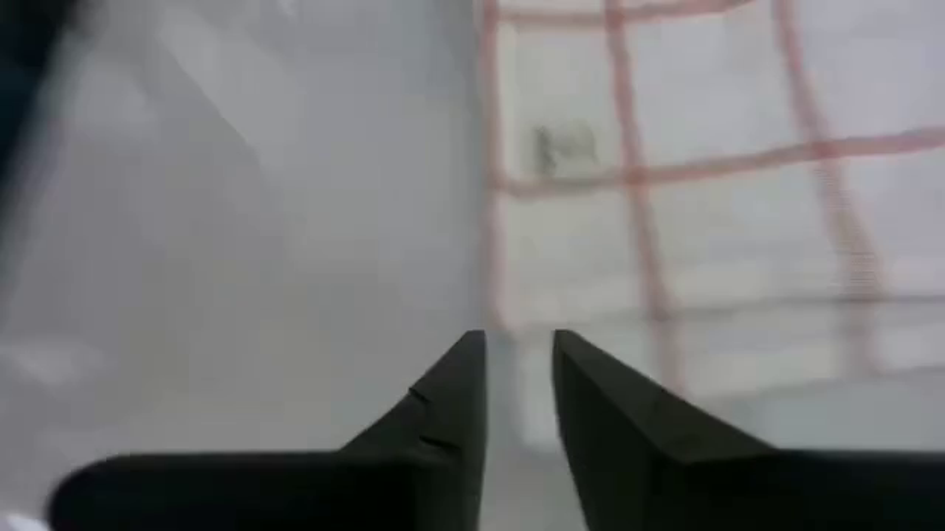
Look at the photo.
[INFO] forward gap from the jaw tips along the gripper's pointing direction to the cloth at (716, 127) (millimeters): 77
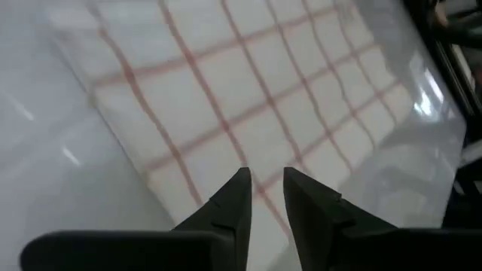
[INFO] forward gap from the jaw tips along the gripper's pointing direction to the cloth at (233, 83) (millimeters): 149
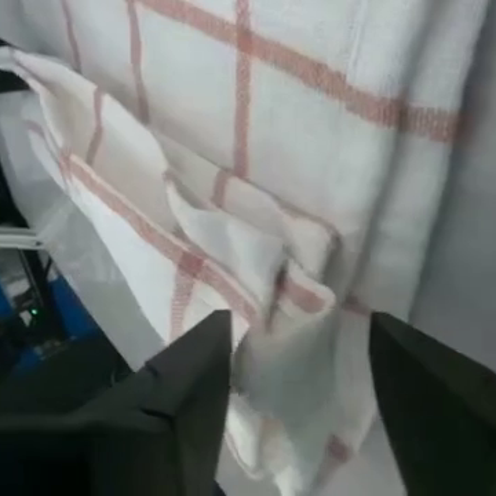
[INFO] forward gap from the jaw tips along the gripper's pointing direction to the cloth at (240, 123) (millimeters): 56
